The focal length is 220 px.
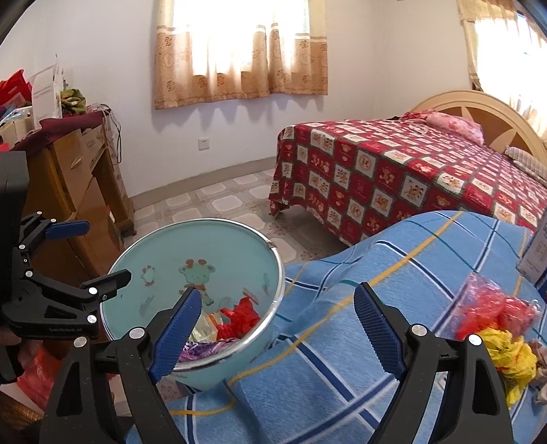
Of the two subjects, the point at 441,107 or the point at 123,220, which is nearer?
the point at 123,220

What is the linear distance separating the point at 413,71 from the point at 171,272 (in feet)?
9.516

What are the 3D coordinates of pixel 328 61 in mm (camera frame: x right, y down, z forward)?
(533, -1597, 1723)

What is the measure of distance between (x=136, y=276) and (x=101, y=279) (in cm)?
15.0

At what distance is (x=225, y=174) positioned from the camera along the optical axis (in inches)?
71.20

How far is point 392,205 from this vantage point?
0.646 metres

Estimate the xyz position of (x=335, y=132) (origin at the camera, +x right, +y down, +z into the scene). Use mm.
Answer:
(241, -353, 799)

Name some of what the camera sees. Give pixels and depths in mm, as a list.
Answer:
- blue plaid bedspread (350, 370): 123 mm

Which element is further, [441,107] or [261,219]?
[441,107]

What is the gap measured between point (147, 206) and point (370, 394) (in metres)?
1.776

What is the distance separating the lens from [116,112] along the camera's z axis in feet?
3.500

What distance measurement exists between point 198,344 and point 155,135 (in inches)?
59.09

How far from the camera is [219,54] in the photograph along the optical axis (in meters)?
1.201

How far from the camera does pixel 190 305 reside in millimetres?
97

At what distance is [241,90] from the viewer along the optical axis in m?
1.416

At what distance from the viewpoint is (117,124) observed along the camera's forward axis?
3.575 ft

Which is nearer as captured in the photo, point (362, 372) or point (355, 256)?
point (362, 372)

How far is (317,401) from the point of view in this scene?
0.353 ft
